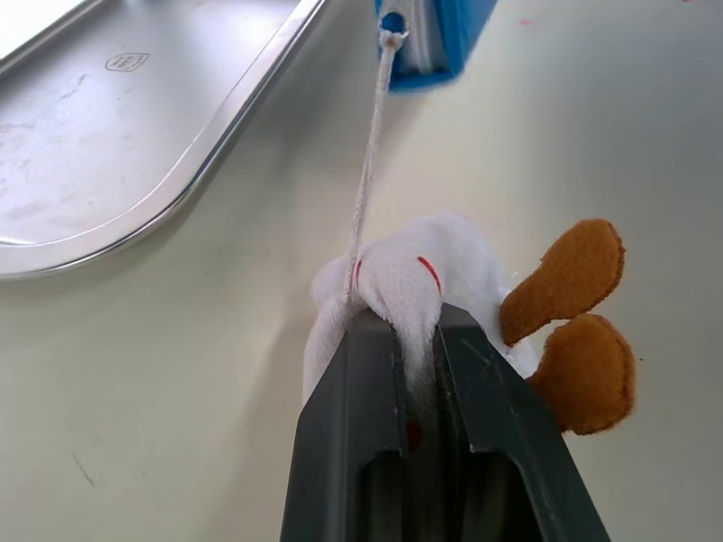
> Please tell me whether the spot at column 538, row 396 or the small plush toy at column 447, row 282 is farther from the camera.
Looks like the small plush toy at column 447, row 282.
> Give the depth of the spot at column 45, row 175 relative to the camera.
Maybe 19.5 cm.
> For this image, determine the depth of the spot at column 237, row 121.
The spot at column 237, row 121 sits about 19.5 cm away.
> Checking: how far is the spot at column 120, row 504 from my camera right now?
About 10.6 cm.
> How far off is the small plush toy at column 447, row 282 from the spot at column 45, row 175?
About 19.3 cm, straight-line.
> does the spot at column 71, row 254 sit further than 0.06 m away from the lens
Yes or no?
yes
